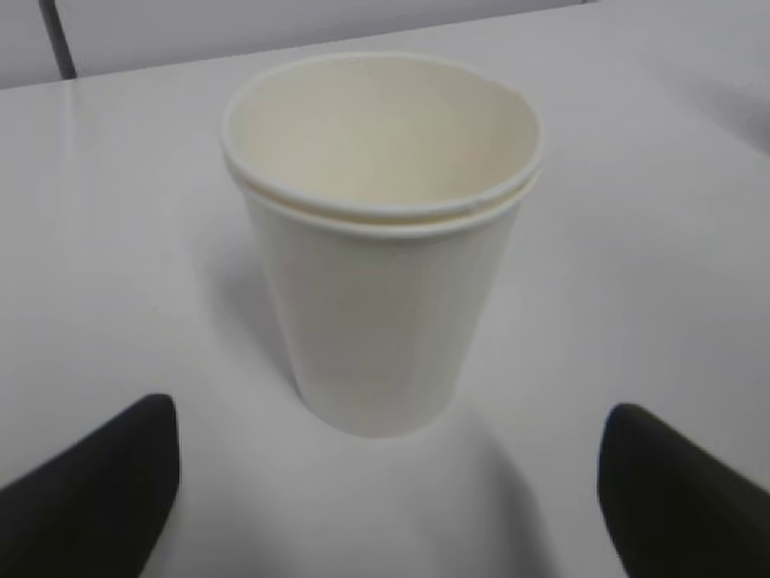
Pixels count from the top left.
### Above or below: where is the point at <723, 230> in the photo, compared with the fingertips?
above

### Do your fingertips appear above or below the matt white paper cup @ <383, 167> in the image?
below

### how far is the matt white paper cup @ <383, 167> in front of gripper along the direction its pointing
68 mm

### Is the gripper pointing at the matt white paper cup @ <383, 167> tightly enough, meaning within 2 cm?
no

